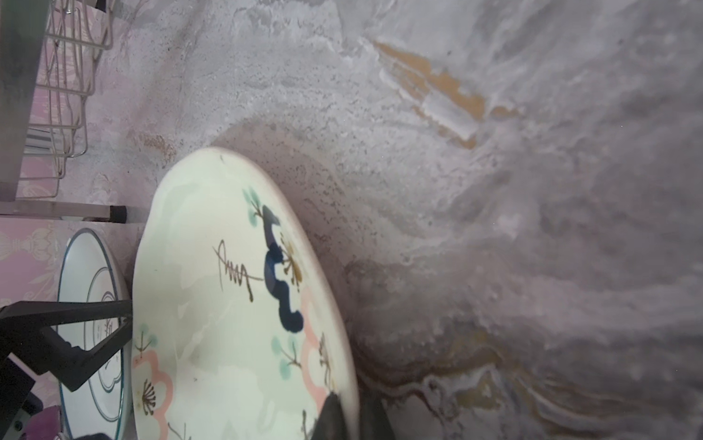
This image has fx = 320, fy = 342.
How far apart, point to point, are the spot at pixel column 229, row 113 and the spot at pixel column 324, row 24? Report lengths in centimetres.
7.5
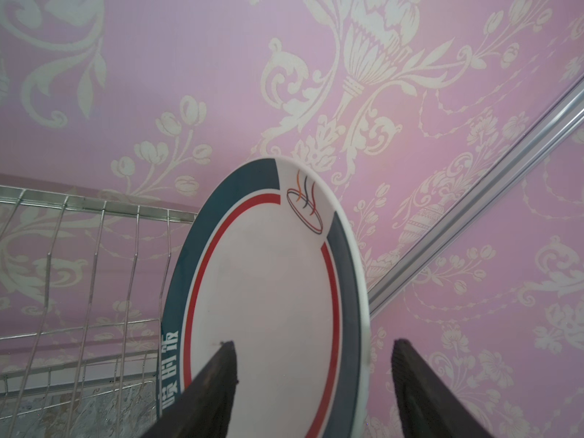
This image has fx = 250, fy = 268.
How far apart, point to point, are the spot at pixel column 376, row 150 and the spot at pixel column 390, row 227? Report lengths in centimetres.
16.5
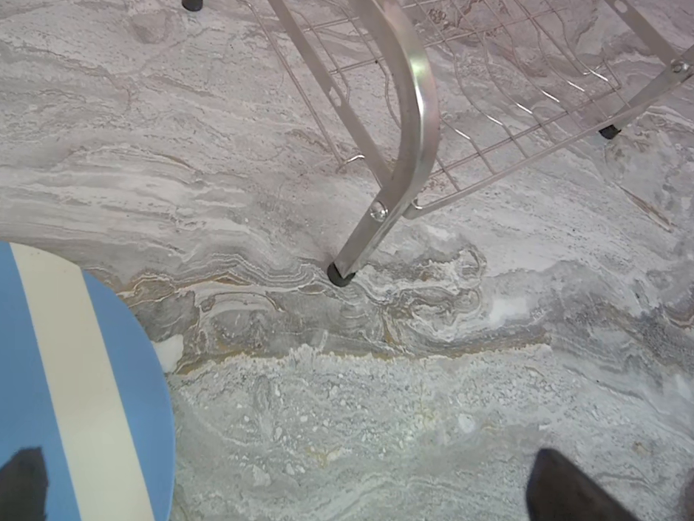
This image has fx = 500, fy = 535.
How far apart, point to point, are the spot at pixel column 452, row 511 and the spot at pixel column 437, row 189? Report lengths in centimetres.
19.3
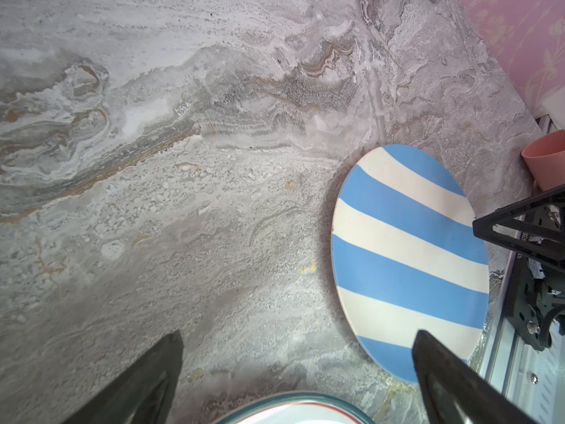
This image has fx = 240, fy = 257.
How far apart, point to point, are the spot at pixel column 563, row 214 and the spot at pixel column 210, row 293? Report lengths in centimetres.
25.8
